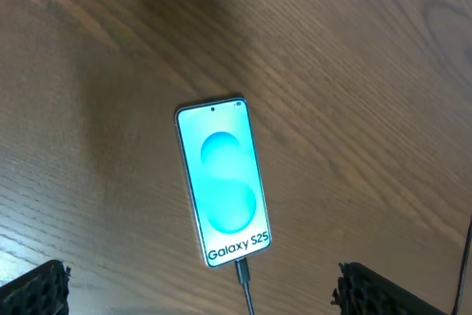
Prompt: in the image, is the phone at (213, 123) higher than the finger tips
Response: Yes

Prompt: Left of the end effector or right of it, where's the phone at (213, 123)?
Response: Right

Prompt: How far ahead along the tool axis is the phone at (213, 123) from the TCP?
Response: 0.191 meters

